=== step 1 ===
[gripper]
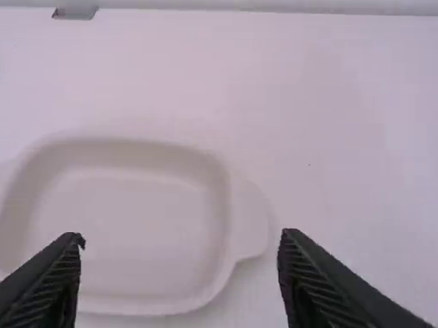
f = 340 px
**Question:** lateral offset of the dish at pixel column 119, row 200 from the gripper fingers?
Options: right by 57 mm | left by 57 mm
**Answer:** left by 57 mm

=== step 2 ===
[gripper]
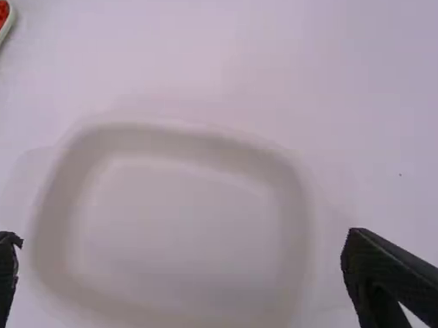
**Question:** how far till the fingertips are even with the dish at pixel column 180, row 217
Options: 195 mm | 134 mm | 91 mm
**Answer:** 134 mm

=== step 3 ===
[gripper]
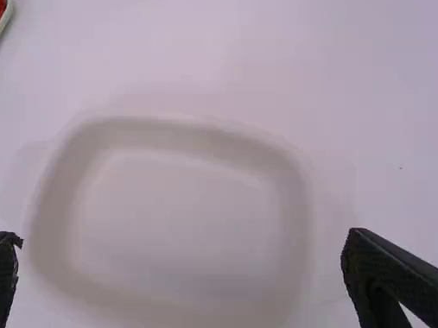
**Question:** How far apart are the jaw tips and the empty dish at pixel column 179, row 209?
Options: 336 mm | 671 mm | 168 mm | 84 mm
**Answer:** 168 mm

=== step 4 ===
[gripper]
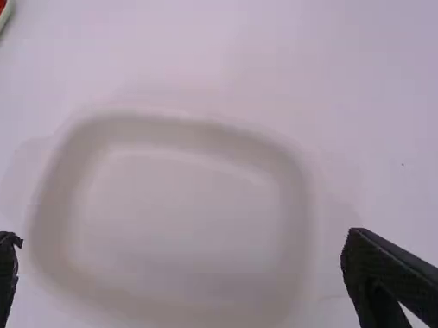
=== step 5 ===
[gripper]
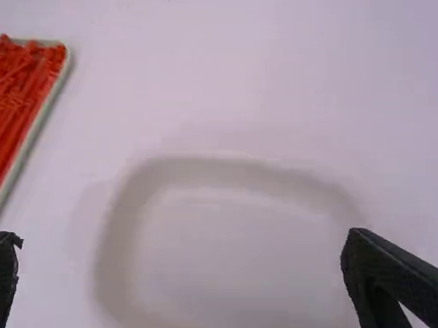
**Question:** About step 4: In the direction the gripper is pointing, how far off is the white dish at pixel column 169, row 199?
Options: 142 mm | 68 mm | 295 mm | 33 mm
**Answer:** 142 mm

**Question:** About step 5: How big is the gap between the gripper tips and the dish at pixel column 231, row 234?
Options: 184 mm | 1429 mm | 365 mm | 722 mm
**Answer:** 184 mm

